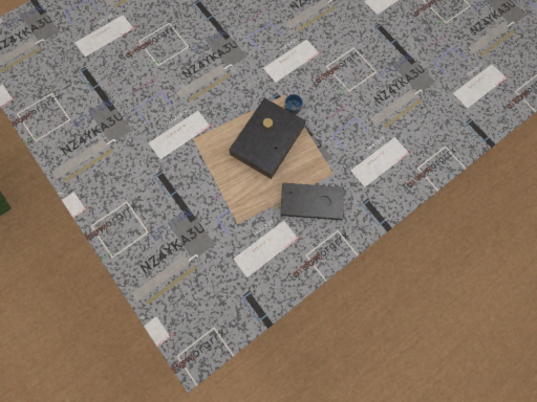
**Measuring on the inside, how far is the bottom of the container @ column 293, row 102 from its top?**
about 2 centimetres

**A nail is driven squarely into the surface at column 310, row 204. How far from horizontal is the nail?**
about 90°

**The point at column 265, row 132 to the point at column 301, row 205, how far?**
about 20 centimetres

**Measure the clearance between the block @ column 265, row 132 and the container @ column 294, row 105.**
about 1 centimetre

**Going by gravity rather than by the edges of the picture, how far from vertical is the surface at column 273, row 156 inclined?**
about 90°

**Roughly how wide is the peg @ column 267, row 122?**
about 2 centimetres

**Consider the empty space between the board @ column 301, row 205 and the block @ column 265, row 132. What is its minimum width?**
about 3 centimetres

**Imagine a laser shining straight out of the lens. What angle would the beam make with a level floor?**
about 76°

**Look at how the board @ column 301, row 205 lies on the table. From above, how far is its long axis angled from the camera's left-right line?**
about 4°

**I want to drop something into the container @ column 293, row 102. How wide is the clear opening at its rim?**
about 4 centimetres

